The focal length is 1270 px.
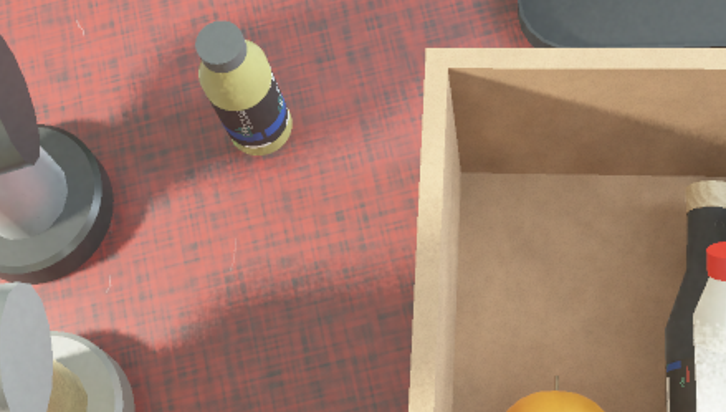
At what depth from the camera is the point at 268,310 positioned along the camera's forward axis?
2.819 ft

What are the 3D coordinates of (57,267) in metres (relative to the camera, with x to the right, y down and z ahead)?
(-0.208, 0.042, 0.862)

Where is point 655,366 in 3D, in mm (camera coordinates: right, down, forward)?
(186, 102, 814)

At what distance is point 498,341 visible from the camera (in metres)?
0.83

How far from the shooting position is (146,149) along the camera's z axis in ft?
2.98

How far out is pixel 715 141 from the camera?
0.79 metres

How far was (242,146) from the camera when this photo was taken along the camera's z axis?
0.89 metres

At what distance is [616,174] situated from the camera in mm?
858

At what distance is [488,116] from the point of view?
0.78 metres

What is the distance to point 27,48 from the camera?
94.9 cm

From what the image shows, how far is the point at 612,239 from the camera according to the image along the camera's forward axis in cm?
84.5
